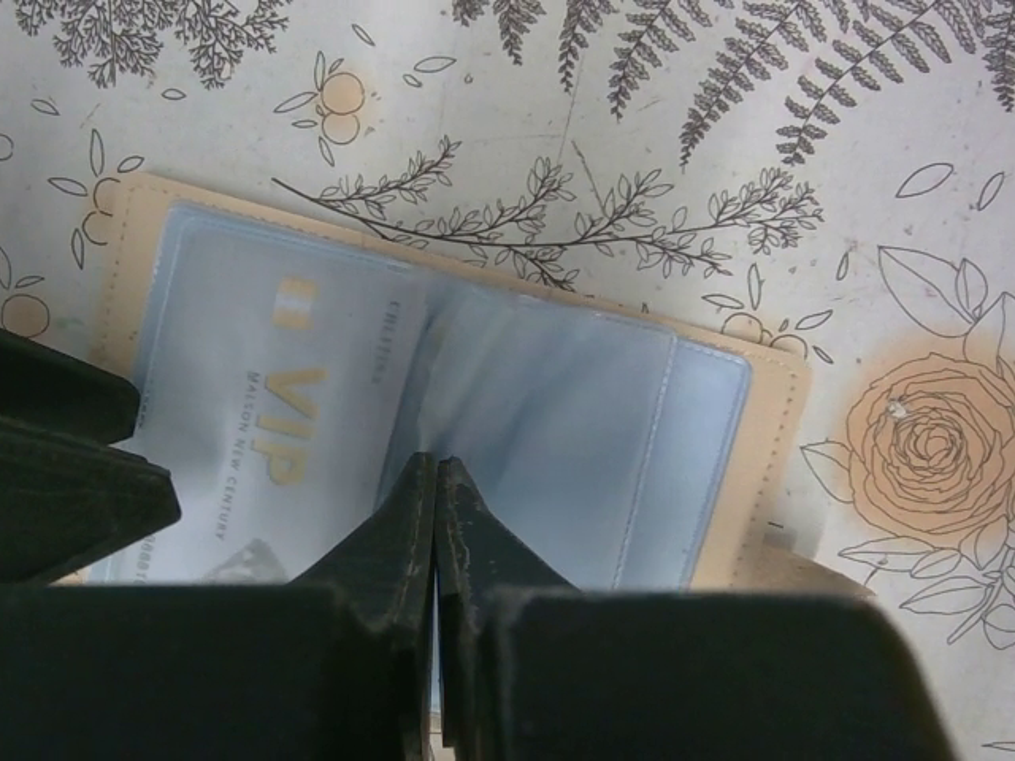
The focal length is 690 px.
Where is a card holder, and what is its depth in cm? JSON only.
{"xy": [333, 360], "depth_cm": 15.8}
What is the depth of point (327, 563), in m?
0.087
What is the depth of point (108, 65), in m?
0.163
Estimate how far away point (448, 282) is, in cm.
15.6
